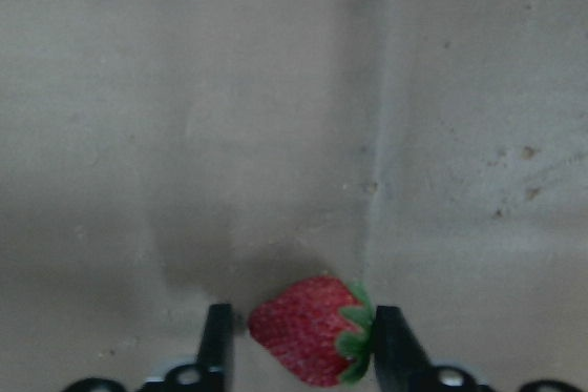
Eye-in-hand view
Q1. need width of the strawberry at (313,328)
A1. 3.8 centimetres.

